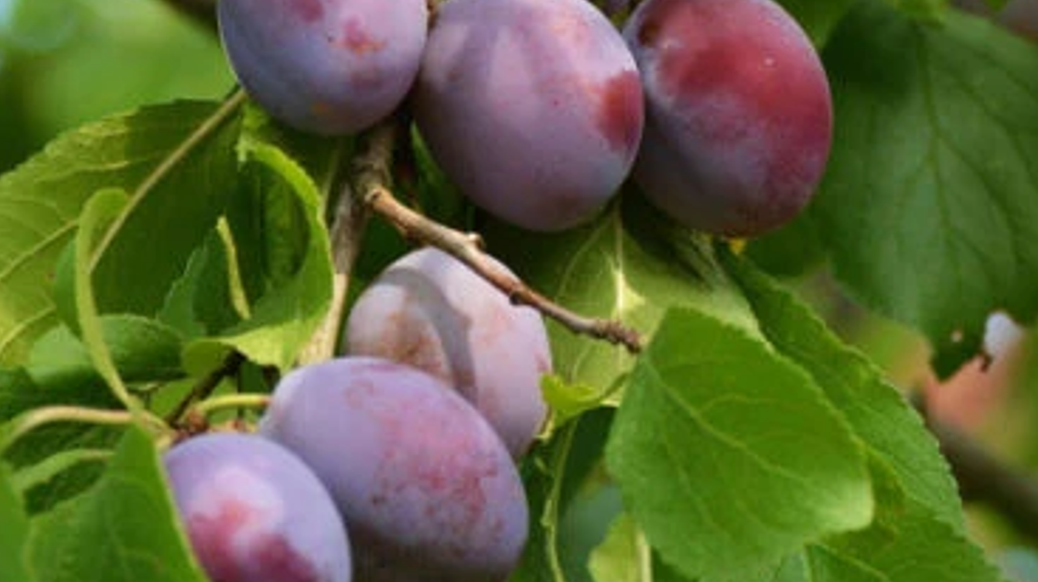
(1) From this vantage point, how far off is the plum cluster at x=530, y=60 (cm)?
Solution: 57.4 centimeters.
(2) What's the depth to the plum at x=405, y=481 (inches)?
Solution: 20.4 inches.
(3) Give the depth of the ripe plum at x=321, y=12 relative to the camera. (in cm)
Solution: 56.9 centimeters.
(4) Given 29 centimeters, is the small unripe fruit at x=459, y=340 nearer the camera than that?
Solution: No.
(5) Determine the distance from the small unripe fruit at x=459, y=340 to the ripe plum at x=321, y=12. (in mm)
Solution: 57 millimeters.
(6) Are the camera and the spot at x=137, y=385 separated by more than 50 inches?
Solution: No.
